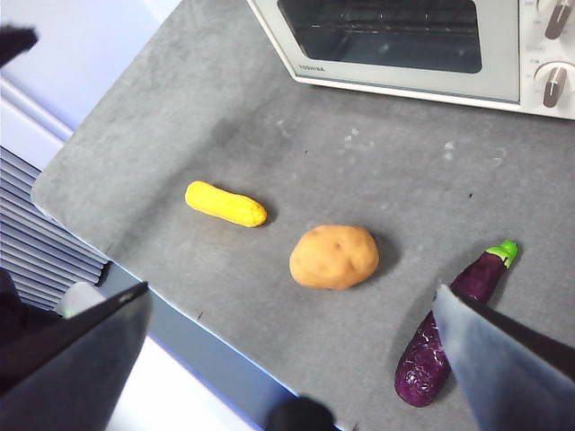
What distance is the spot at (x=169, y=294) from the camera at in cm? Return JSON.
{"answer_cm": 52.0}

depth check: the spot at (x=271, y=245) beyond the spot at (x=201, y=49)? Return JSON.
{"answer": false}

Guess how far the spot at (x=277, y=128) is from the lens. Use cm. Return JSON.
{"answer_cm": 58.1}

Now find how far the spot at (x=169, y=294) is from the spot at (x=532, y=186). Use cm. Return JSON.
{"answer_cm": 42.9}

